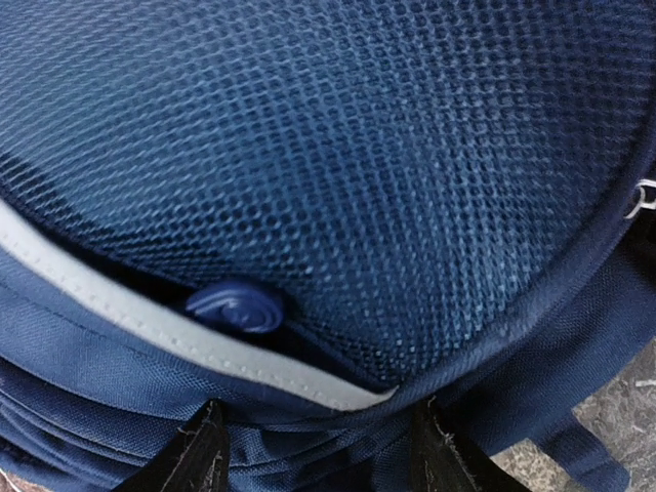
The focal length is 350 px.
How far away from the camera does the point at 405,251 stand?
0.072m

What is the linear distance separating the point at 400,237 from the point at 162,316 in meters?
0.055

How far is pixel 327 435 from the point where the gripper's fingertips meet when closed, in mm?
9

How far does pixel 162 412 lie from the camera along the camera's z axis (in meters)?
0.092

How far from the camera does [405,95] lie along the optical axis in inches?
2.40

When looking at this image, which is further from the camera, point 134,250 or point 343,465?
point 343,465

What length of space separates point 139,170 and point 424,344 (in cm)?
7.5

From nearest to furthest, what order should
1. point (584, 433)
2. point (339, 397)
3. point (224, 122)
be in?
point (224, 122)
point (339, 397)
point (584, 433)

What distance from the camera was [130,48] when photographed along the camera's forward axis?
5.5cm

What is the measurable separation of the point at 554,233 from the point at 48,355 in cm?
14.6

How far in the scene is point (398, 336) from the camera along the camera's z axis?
3.15 inches

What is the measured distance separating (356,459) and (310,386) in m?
0.046

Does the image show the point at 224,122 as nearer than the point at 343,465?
Yes

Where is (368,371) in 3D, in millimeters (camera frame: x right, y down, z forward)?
(13, 32, 84)

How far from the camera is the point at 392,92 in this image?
0.061 metres

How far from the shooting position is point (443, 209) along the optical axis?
6.9 centimetres

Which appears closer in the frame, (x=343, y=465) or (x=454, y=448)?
(x=454, y=448)

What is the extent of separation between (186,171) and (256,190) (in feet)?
0.048

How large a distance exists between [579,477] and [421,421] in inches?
4.68

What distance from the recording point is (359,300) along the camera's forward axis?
77 millimetres

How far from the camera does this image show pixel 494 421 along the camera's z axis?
4.10 inches

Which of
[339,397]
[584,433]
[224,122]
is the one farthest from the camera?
[584,433]

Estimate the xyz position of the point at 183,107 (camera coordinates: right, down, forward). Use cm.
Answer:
(-2.6, -2.7, 6.0)

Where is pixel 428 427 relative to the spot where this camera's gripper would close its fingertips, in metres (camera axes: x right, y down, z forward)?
(0.030, -0.002, -0.008)

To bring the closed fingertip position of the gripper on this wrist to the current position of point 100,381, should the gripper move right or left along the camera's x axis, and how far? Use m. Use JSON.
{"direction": "left", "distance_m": 0.066}

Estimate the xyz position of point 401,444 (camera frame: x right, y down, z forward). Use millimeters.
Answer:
(28, 67, 103)

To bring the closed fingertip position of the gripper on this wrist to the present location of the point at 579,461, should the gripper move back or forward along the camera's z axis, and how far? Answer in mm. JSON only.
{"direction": "forward", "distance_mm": 22}
